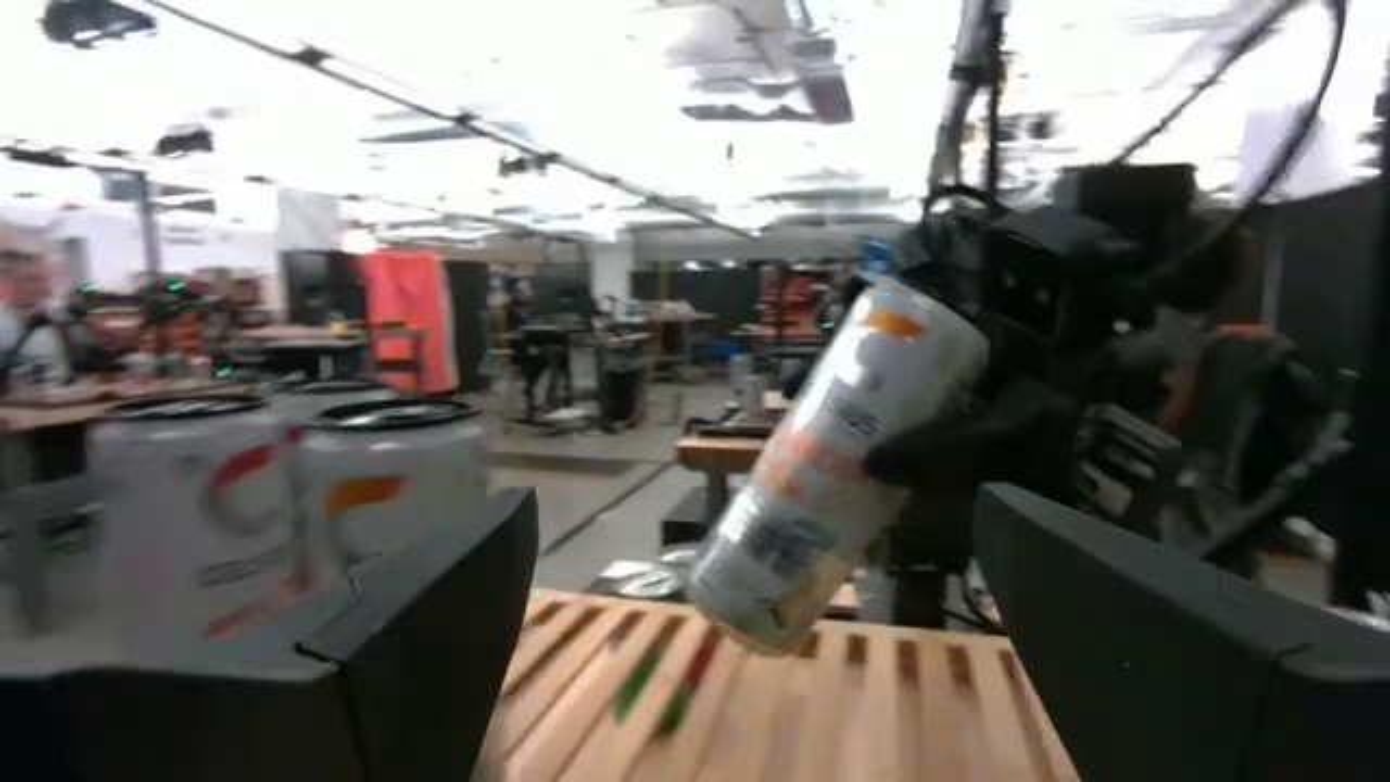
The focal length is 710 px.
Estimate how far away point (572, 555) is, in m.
3.229
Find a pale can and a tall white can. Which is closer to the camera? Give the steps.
Pale can: at (394, 455), depth ≈ 21.7 cm
Tall white can: at (904, 357), depth ≈ 27.0 cm
Comparison: 21.7 < 27.0
Closer: pale can
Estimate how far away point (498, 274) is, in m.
5.711
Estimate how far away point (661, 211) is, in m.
5.582
